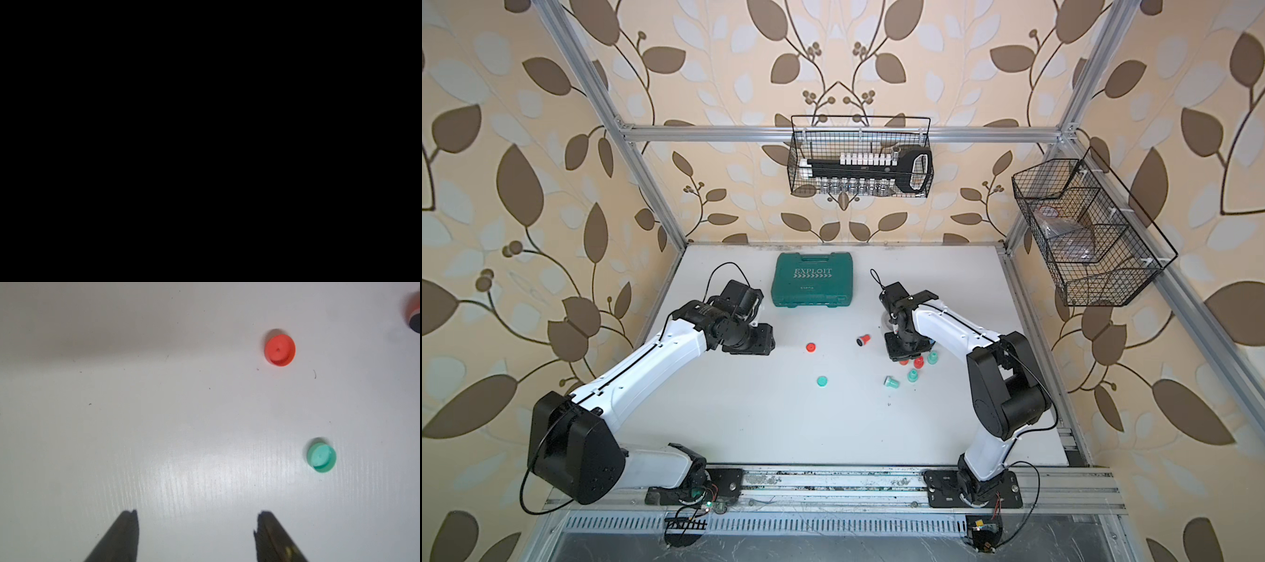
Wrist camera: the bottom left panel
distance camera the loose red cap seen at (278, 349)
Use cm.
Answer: About 21.6cm
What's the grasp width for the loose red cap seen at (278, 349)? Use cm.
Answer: About 2.8cm
